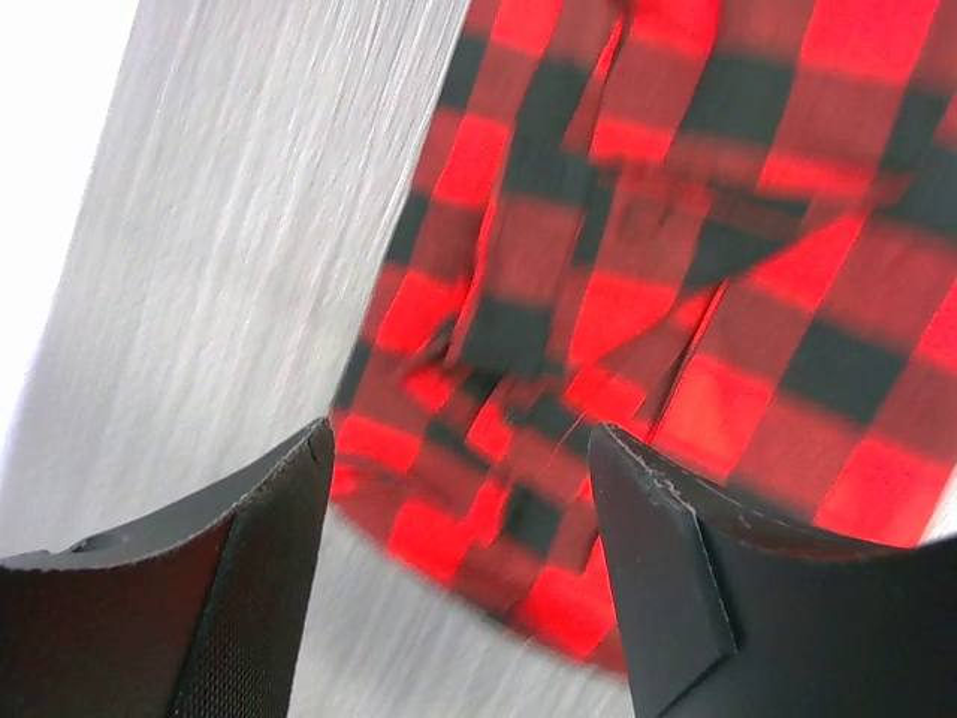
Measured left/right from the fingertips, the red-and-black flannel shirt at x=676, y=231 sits 8 centimeters to the right.
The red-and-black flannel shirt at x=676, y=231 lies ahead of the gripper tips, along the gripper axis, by 11 centimeters.
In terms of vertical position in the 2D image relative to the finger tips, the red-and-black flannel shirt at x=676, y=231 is further up.
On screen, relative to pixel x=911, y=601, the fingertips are higher.
